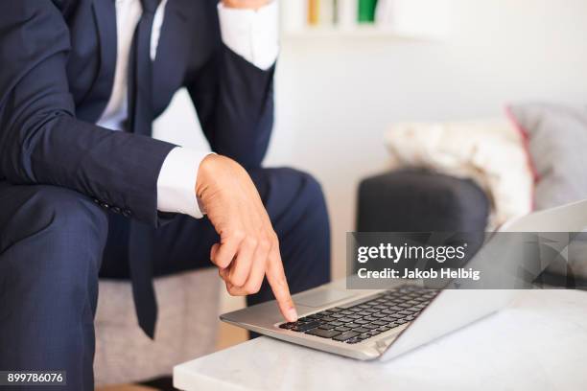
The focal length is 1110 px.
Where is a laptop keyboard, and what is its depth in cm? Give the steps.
Pixel: (365, 316)
Edge pixels: (281, 328), (436, 293)
Apparent size = √((436 - 281)² + (328 - 293)²) = 159 px
True size ≈ 21.8 cm
Distance = focal length · true size / apparent size = 1110 · 21.8 / 159 = 152.2 cm
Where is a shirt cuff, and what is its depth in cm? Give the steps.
Pixel: (180, 182)
Edge pixels: (176, 212), (183, 148)
Apparent size = √((183 - 176)² + (212 - 148)²) = 64 px
True size ≈ 9.0 cm
Distance = focal length · true size / apparent size = 1110 · 9.0 / 64 = 156.1 cm
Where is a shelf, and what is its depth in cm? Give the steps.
Pixel: (354, 34)
Edge pixels: (283, 32), (438, 37)
Apparent size = √((438 - 283)² + (37 - 32)²) = 155 px
True size ≈ 49.8 cm
Distance = focal length · true size / apparent size = 1110 · 49.8 / 155 = 356.6 cm
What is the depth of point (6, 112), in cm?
166.2
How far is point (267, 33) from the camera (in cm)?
197.6
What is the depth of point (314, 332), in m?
1.437
